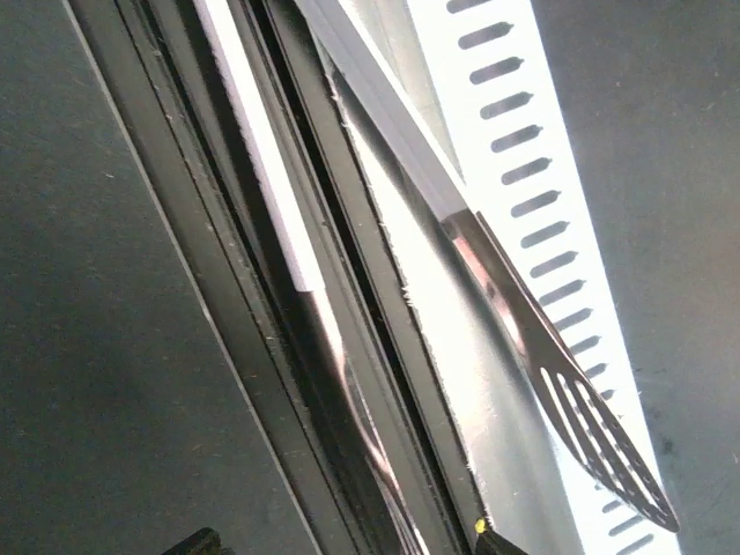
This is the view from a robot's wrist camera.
Find which of the spot at <239, 185> and the spot at <713, 458> lies farther from the camera.
1) the spot at <239, 185> 2) the spot at <713, 458>
-> 2
Find the distance between the spot at <554, 237> and the camera.
1) 0.109 metres 2) 0.173 metres 3) 0.274 metres 4) 0.436 metres
-> 2
I'd like the distance from the camera to the spot at <553, 142>.
1) 0.056 metres 2) 0.168 metres 3) 0.097 metres 4) 0.289 metres
-> 2
Is the spot at <695, 405> further away from the camera than the spot at <503, 110>?
1) No 2) Yes
-> 2
Tell me the distance between the camera and the spot at <491, 476>.
1) 0.038 metres 2) 0.017 metres 3) 0.180 metres 4) 0.083 metres
-> 3
Compute the norm of the vector from the spot at <239, 185> to the spot at <491, 476>.
1) 0.089 metres 2) 0.196 metres 3) 0.060 metres 4) 0.132 metres
-> 4
I need the actual distance from the spot at <554, 237> to the spot at <553, 142>, not the on-screen one.
1) 0.031 metres 2) 0.060 metres 3) 0.114 metres
-> 1
